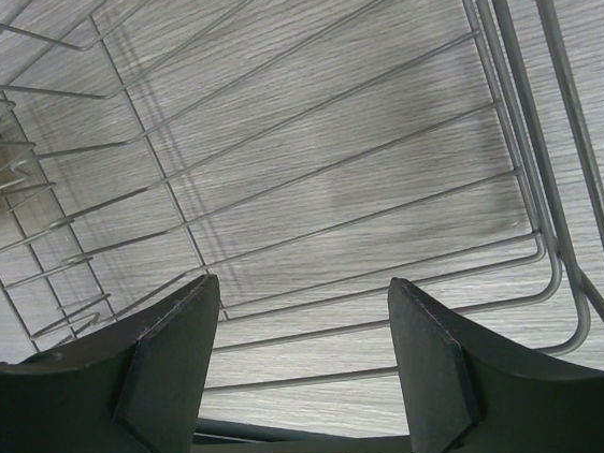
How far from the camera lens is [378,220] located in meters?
0.24

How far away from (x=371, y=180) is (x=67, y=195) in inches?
9.89

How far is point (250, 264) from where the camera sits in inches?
11.24

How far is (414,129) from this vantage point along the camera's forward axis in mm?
215

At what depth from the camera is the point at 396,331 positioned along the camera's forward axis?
0.14 m

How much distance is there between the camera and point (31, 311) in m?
0.42

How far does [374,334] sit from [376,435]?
81 millimetres

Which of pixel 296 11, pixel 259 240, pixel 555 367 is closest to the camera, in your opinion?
pixel 555 367

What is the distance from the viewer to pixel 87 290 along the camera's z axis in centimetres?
36.9

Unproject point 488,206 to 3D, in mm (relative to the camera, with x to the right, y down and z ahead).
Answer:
(94, -10, 211)

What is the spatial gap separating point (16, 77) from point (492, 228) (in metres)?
0.35

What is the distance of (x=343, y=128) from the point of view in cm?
23.0

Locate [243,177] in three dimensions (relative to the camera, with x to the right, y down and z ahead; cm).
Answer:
(-3.7, -3.1, 26.6)

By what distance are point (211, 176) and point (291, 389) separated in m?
0.16

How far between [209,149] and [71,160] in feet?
0.43

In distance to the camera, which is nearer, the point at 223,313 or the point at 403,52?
the point at 403,52

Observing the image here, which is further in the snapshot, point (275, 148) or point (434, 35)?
point (275, 148)

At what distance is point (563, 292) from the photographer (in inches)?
8.22

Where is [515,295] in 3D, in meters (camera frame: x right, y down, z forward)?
(0.113, 0.037, 0.219)

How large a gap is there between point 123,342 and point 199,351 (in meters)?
0.04

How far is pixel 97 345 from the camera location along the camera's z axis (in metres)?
0.08

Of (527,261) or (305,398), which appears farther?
(305,398)

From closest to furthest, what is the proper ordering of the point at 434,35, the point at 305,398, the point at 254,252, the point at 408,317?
the point at 408,317
the point at 434,35
the point at 254,252
the point at 305,398
